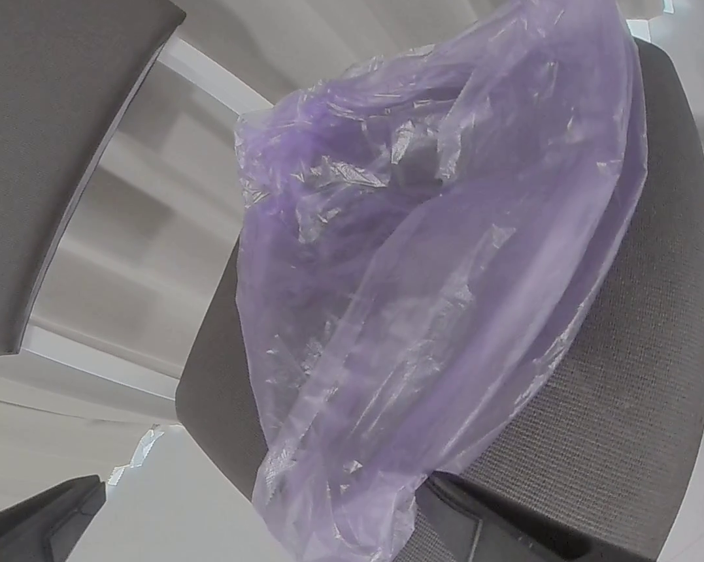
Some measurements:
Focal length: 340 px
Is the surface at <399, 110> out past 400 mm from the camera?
no
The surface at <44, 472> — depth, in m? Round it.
0.79 m
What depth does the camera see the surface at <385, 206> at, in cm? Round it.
21 cm
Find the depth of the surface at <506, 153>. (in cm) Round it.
17 cm
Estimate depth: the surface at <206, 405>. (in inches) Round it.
10 in
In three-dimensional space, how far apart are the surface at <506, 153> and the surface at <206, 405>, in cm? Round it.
28 cm
